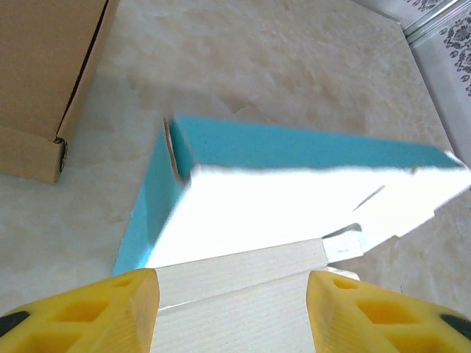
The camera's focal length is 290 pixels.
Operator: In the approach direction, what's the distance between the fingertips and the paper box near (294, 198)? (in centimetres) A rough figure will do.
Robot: 7
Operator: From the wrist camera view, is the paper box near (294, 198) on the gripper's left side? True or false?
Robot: False.
